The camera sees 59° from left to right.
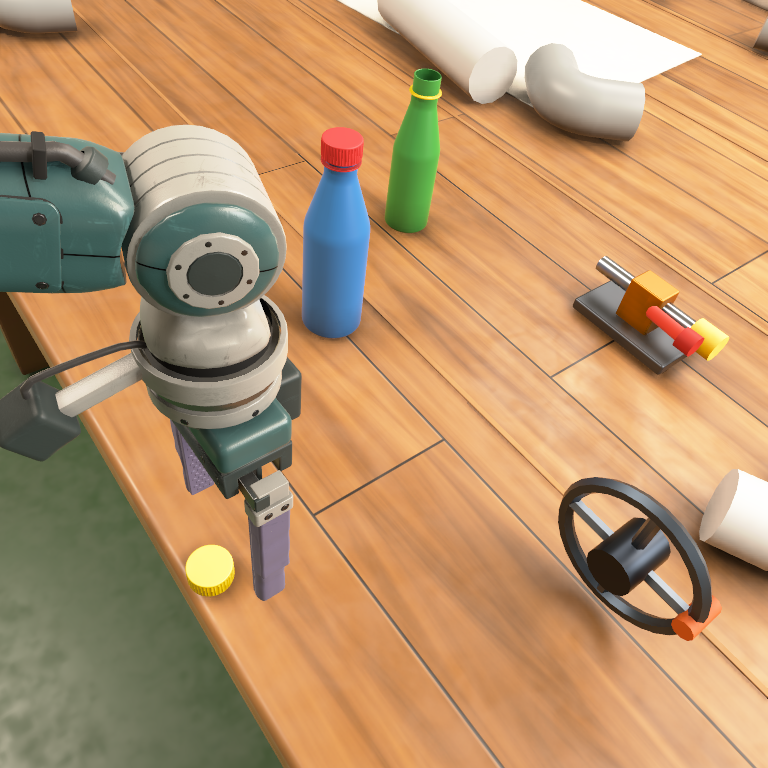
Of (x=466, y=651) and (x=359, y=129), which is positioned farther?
(x=359, y=129)

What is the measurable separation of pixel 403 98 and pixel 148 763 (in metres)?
1.106

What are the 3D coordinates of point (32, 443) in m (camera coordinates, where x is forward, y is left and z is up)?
(0.282, 0.145, -0.025)

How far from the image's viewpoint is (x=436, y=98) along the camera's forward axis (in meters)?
0.693

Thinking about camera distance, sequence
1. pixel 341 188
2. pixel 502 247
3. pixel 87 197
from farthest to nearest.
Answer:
pixel 502 247, pixel 341 188, pixel 87 197

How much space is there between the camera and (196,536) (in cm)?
52.4

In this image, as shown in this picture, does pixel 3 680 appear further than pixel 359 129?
Yes

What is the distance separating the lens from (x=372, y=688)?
0.464m

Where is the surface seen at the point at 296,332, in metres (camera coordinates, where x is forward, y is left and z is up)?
(0.680, 0.087, 0.051)

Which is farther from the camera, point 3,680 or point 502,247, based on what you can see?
point 3,680

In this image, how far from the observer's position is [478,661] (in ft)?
1.587

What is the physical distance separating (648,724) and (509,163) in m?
0.713

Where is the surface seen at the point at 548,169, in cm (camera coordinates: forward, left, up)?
(93.6, -22.6, 29.5)

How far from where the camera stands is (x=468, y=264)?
780 millimetres

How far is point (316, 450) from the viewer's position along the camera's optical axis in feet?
1.930

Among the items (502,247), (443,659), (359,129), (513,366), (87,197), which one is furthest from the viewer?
(359,129)

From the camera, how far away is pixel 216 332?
0.276 m

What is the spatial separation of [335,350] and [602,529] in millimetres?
308

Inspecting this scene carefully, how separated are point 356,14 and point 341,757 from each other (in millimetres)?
1193

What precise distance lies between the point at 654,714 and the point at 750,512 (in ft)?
0.548

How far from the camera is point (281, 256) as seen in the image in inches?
10.36

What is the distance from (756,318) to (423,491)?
46.6 centimetres

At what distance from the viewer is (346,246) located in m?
0.592
